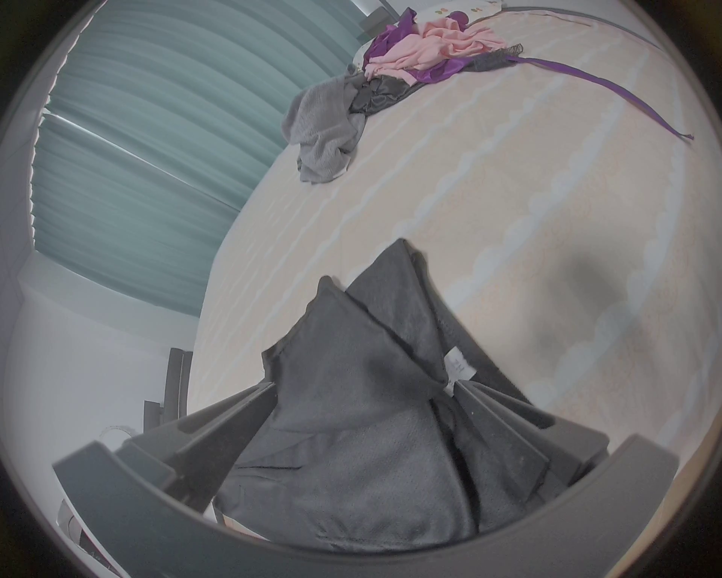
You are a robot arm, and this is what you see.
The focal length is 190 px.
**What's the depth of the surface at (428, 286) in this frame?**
0.129 m

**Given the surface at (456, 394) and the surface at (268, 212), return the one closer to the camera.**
the surface at (456, 394)

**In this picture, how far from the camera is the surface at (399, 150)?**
0.206 m

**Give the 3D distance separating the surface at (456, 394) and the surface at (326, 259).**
0.183 m

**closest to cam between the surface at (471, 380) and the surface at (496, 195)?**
the surface at (471, 380)

